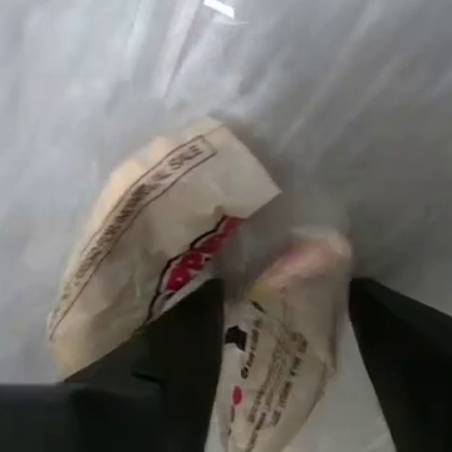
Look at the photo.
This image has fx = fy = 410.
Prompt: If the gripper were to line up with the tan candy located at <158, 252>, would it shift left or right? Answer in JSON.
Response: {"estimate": "left"}

